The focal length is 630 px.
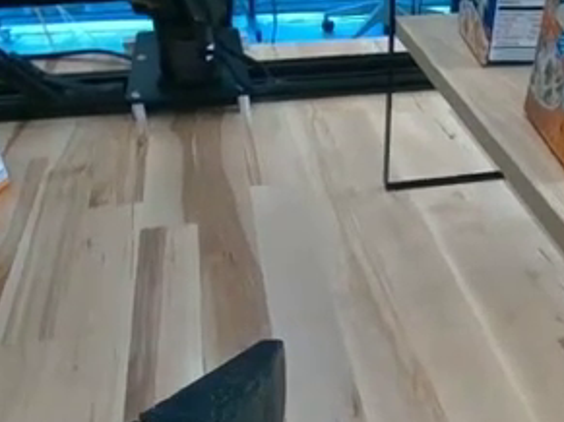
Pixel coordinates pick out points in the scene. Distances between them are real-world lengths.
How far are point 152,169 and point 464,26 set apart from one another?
0.311 meters

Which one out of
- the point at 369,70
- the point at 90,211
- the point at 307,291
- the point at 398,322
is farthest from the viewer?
the point at 369,70

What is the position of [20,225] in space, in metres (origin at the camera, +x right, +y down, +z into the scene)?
(-0.203, 0.013, 0.529)

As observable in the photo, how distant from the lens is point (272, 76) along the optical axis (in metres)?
0.732

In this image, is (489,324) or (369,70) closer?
(489,324)

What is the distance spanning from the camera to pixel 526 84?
35.1 cm

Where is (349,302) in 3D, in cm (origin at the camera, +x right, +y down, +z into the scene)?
(4.7, 6.3, 42.4)

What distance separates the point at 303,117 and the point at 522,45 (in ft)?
1.092

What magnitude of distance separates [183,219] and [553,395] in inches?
12.35

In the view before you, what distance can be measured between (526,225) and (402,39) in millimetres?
178

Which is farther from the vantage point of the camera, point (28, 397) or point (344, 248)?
point (344, 248)

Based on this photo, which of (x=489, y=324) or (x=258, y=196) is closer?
(x=489, y=324)

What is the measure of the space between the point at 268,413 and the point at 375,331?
0.316m

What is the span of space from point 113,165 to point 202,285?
20.3cm

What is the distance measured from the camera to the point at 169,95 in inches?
26.92

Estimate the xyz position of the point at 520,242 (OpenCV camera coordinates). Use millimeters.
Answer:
(186, 24, 469)

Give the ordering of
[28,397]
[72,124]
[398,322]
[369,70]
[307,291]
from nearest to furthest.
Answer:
[28,397] < [398,322] < [307,291] < [72,124] < [369,70]

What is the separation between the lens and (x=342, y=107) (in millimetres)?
692

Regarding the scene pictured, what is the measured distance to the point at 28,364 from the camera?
0.399m

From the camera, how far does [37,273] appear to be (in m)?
0.474

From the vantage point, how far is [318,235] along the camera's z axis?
1.623 ft

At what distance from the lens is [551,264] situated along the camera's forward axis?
1.461 ft

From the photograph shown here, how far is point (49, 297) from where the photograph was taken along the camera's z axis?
1.484ft
